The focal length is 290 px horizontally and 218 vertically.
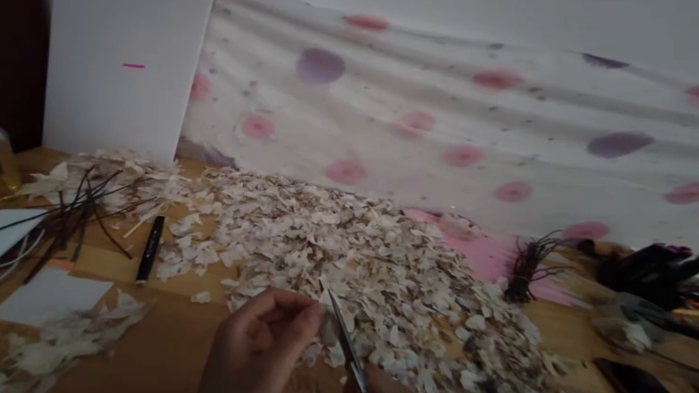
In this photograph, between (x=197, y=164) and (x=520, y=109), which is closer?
(x=520, y=109)

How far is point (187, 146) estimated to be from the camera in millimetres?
632

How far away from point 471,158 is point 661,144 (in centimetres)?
34.7

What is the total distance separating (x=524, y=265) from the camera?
2.349 feet

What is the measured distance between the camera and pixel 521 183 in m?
0.752

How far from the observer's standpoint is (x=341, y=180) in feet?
2.405

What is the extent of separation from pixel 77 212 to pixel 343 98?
53.7 centimetres

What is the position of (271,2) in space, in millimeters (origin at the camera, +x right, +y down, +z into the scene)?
(-125, -430, 406)

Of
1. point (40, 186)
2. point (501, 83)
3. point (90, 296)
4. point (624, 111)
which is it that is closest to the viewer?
point (90, 296)

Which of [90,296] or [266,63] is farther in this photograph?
[266,63]

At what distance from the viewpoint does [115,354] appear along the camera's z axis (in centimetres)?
30.3

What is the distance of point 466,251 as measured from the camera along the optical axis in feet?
2.413

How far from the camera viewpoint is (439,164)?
0.706 metres

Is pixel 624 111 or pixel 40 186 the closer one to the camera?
pixel 40 186

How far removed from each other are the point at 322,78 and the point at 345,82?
0.046 meters

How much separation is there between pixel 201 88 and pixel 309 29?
0.879 ft

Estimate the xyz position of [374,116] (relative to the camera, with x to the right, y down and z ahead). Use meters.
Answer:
(0.051, -0.223, 0.600)

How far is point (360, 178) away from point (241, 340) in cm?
55.9

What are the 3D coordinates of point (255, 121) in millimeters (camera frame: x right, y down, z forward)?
(-207, -218, 590)

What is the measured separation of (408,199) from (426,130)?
0.805 feet

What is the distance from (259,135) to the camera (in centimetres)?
62.0

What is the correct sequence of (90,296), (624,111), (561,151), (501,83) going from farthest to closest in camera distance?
(561,151) > (624,111) > (501,83) > (90,296)

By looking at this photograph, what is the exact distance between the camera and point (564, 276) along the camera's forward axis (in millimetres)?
767
